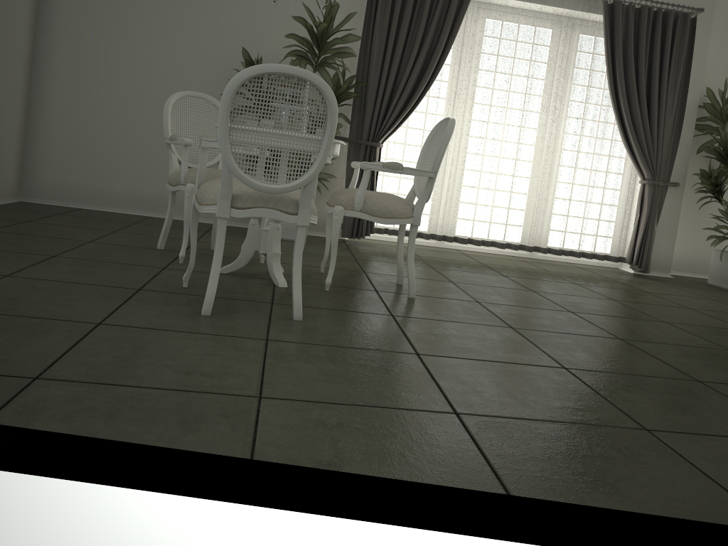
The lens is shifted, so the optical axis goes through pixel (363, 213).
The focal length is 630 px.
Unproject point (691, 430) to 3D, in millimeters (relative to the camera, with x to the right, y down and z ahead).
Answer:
(1046, 693, 2005)

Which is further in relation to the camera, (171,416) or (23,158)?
(23,158)

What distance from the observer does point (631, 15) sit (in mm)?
5964

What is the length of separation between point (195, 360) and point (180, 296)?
2.98 ft

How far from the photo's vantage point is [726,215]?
596 cm

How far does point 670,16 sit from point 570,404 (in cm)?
515

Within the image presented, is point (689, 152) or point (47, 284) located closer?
point (47, 284)

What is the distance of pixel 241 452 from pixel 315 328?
1182mm

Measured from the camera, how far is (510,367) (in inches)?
96.4

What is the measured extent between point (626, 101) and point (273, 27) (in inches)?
134

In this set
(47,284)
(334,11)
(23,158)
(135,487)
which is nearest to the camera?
(135,487)

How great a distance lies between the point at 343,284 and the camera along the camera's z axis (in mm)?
3729

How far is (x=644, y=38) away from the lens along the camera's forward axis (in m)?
5.97

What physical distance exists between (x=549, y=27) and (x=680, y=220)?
2.58 metres

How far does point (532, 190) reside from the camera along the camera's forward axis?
6239 mm

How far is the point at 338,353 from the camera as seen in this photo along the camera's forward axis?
2.33 meters

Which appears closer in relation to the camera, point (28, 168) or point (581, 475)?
point (581, 475)

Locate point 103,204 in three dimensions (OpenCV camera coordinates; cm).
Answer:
(-240, -9, 579)

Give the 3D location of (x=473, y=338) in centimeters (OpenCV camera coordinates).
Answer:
(49, 56, 282)

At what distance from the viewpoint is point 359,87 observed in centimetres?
580

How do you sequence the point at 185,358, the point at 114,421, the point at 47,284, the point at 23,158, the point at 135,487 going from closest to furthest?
the point at 135,487 < the point at 114,421 < the point at 185,358 < the point at 47,284 < the point at 23,158

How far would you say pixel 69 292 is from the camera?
270 centimetres

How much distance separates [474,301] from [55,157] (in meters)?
4.12
